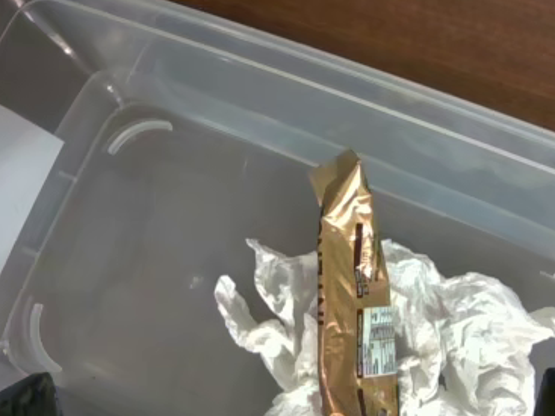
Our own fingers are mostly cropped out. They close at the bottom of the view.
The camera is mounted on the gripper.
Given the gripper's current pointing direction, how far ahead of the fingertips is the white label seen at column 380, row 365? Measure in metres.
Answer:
~0.094 meters
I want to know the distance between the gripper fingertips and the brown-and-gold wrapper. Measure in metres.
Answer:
~0.118 meters
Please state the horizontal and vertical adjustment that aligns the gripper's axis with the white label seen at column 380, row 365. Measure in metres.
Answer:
right by 0.035 meters; down by 0.077 meters
